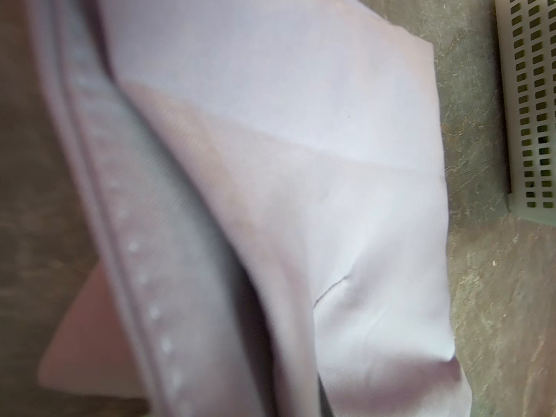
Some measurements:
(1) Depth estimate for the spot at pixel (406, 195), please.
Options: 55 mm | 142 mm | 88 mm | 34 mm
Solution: 142 mm
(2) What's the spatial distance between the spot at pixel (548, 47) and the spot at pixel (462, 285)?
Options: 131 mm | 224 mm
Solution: 224 mm
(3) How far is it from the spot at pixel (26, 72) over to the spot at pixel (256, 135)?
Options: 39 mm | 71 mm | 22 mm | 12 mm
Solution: 71 mm
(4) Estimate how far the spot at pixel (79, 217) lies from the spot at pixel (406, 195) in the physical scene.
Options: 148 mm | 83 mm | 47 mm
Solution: 148 mm
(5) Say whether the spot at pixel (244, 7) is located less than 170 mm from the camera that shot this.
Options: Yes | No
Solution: Yes
